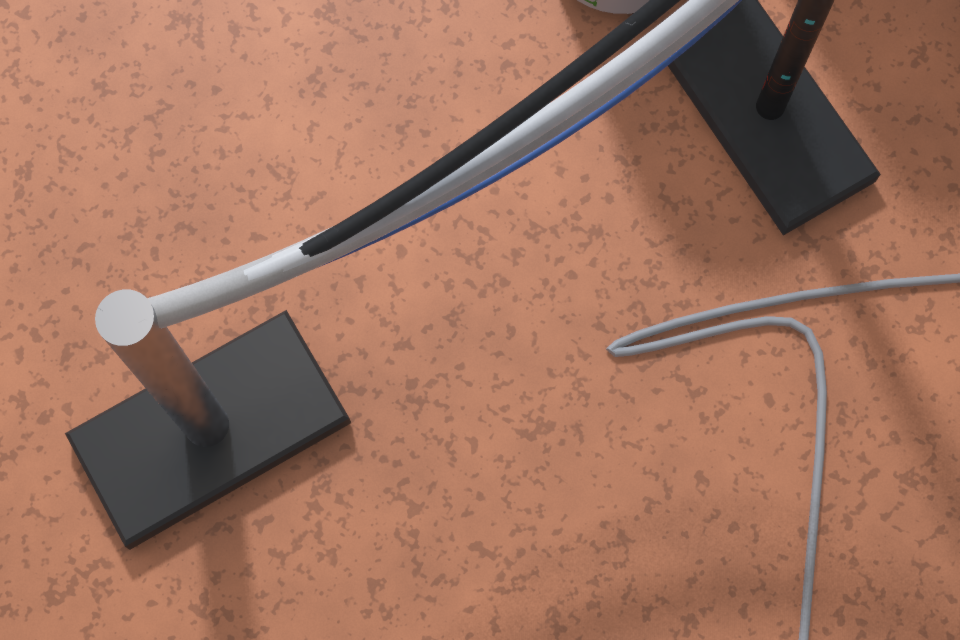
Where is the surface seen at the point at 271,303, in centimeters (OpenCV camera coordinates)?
(-10.2, -0.8, 78.4)

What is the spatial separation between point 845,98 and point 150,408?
377 millimetres

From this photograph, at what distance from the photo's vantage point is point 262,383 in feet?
2.487

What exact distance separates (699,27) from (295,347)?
10.07 inches

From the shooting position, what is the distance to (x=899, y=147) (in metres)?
0.807

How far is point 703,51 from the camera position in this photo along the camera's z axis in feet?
2.642

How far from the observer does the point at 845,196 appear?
31.11 inches

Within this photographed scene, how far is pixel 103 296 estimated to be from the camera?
78.5 cm

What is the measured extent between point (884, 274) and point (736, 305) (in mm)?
76

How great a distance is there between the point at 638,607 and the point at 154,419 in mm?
242

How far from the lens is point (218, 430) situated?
735mm

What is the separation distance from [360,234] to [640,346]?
0.199 m

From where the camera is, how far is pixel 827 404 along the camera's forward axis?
30.33 inches

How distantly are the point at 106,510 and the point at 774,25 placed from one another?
40.4 centimetres

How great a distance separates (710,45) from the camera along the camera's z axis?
0.806 metres

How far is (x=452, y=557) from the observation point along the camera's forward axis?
750 mm

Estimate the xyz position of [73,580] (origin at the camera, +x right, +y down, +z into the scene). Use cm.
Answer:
(-18.9, 12.1, 74.7)

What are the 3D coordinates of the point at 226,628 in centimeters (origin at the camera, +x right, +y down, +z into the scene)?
(-11.7, 14.2, 74.1)
